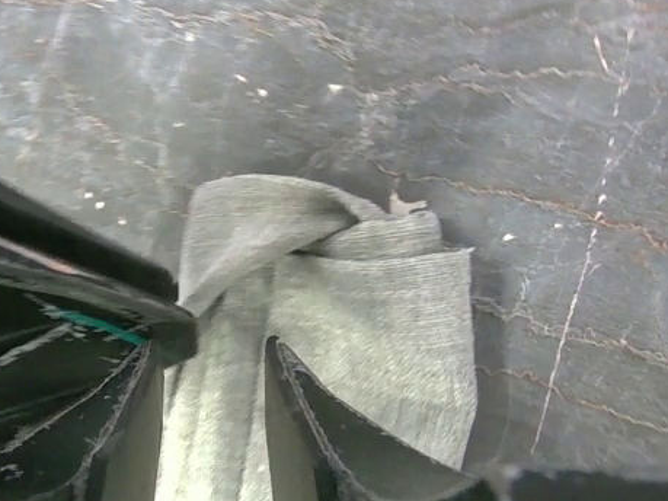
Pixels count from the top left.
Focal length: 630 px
1. Say the depth of the twist at (306, 232). I need it in inches.
7.1
2. Say the depth of point (495, 134). I need it in inches.
7.6
3. Say the depth of point (28, 166). I need it in inches.
9.9
